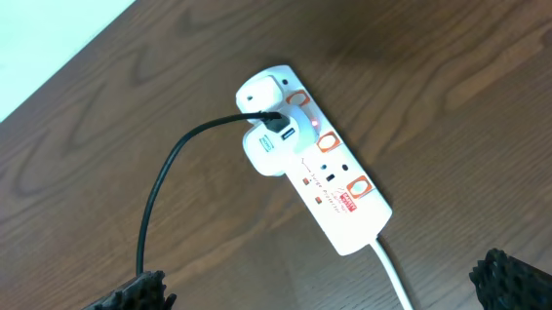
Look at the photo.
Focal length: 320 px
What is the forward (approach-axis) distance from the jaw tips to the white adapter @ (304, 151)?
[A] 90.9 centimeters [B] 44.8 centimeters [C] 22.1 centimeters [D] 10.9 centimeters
C
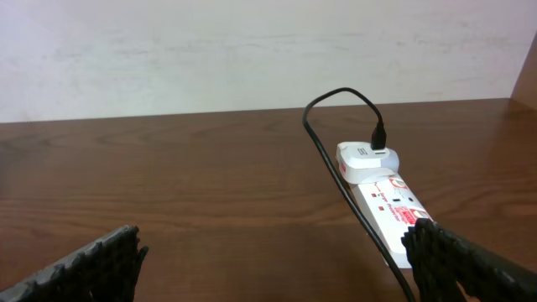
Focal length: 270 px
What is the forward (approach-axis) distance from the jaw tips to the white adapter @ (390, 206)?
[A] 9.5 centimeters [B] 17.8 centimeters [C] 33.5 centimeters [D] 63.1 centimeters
B
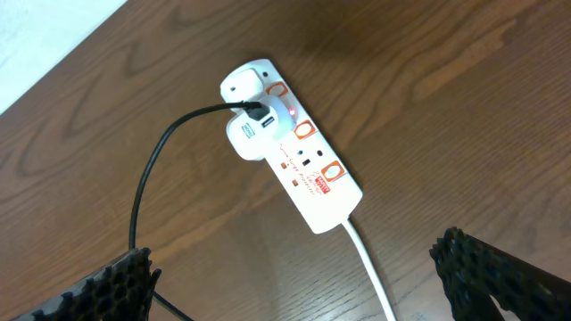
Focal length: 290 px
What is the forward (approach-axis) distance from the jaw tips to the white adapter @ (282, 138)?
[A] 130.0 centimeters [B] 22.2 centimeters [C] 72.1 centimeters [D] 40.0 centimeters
B
